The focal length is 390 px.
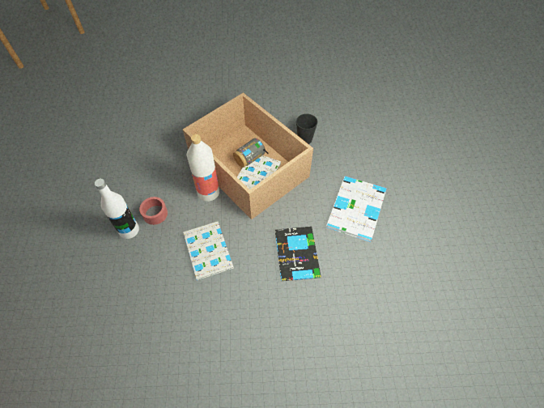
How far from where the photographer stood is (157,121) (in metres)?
1.74

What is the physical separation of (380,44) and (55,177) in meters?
1.66

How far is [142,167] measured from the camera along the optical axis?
5.232 feet

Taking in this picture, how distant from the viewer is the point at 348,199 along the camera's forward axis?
1488 millimetres

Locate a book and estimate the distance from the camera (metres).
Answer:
[207, 250], 1.376 metres

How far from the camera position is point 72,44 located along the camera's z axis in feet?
6.73

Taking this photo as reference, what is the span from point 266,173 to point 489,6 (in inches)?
64.52

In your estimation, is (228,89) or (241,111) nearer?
(241,111)

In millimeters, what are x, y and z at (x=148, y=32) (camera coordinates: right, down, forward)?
(-675, -937, 2101)

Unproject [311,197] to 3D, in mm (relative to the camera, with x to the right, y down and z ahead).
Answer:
(149, -27, 1515)

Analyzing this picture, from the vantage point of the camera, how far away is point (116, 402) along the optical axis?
1.12 metres

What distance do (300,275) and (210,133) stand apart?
685 millimetres

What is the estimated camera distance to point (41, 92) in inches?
72.70

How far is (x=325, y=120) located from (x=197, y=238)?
77.7cm

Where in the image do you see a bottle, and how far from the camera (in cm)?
(116, 211), 126.5 cm

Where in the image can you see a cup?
(306,124)

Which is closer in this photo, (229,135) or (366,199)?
(366,199)

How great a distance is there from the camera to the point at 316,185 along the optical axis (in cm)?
154.4

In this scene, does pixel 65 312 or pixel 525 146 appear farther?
pixel 525 146

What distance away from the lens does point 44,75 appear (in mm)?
1915
